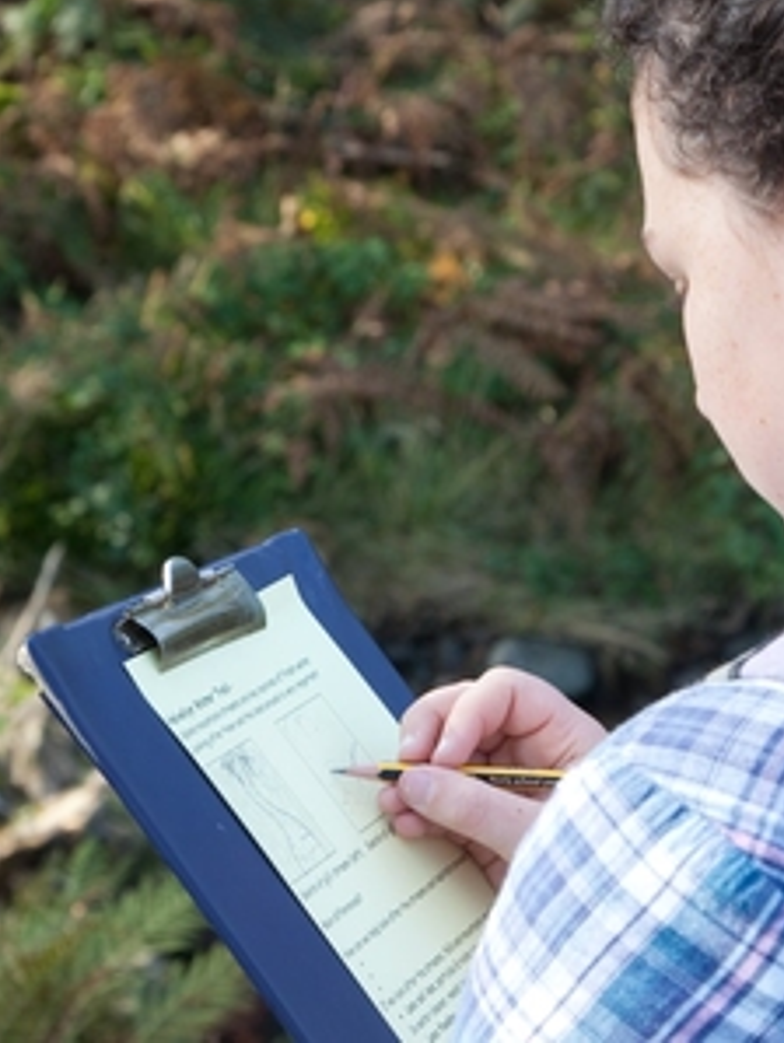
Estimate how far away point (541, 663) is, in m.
4.562
